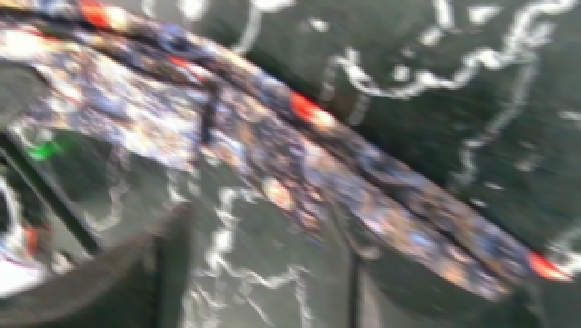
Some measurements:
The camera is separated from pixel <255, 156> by 19 centimeters.
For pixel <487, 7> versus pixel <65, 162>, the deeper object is pixel <65, 162>.
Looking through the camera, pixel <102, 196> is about 29 centimeters away.
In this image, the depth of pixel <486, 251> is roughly 15 centimeters.
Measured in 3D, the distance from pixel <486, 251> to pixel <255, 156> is 8 centimeters.
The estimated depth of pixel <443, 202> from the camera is 16 centimeters.
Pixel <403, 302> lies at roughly 7 centimeters from the camera.
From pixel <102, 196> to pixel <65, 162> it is 4 centimeters.
